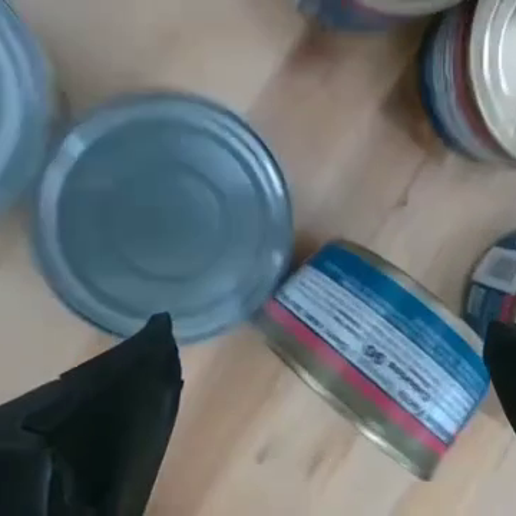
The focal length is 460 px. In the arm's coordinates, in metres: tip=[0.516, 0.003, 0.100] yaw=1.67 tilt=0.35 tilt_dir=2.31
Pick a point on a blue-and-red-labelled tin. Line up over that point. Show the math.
Blue-and-red-labelled tin: at (370, 337)
Where the gripper would land: (299, 300)
Gap right in the image ≈ 0.017 m
Gap up in the image ≈ -0.009 m
Image right, in the arm's axes = (cos(yaw), sin(yaw)) = (cos(1.67), sin(1.67)) = (-0.099, 0.995)
Image up, in the arm's axes = (-sin(yaw), cos(yaw)) = (-0.995, -0.099)
Move = gap right · image right + gap up · image up = 0.017 · (-0.099, 0.995) + (-0.009) · (-0.995, -0.099) = (0.007, 0.018) m
Goal = tip + move = (0.516, 0.003) + (0.007, 0.018) = (0.523, 0.021) m
Length of the move = √(0.007² + 0.018²) = 0.019 m
Lined up before the move (within 0.02 m)? 0.019 < 0.02, so yes
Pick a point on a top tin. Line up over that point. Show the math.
Top tin: at (162, 217)
Where the gripper would land: (299, 300)
Gap right in the image ≈ -0.041 m
Gap up in the image ≈ 0.026 m
Image right, in the arm's axes = (cos(yaw), sin(yaw)) = (cos(1.67), sin(1.67)) = (-0.099, 0.995)
Image up, in the arm's axes = (-sin(yaw), cos(yaw)) = (-0.995, -0.099)
Move = gap right · image right + gap up · image up = -0.041 · (-0.099, 0.995) + 0.026 · (-0.995, -0.099) = (-0.022, -0.043) m
Goal = tip + move = (0.516, 0.003) + (-0.022, -0.043) = (0.494, -0.040) m
Length of the move = √((-0.022)² + (-0.043)²) = 0.048 m
Lined up before the move (within 0.02 m)? 0.048 ≥ 0.02, so no
